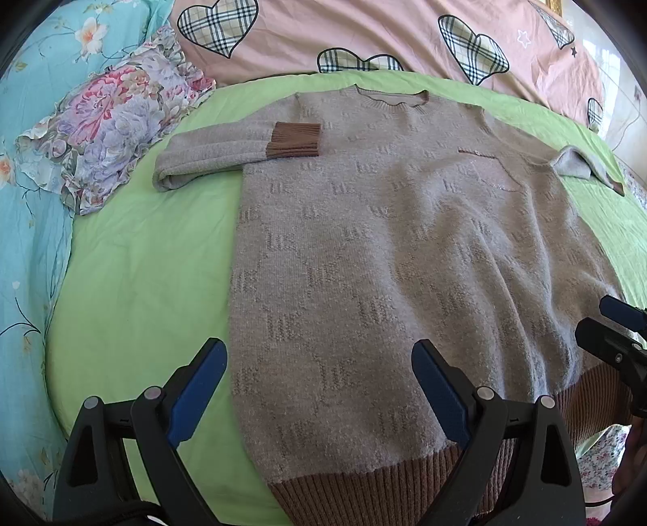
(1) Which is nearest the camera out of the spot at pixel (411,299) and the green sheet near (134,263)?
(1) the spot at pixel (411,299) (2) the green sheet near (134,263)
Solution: (1) the spot at pixel (411,299)
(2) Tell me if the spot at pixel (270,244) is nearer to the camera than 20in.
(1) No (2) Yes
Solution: (2) Yes
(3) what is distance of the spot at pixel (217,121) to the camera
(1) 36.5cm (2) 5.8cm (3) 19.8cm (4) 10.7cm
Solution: (1) 36.5cm
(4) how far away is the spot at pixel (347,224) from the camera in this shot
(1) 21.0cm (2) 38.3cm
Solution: (1) 21.0cm
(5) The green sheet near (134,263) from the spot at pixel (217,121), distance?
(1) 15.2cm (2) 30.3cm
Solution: (2) 30.3cm
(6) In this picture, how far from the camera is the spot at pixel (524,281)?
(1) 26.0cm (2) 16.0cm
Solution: (2) 16.0cm
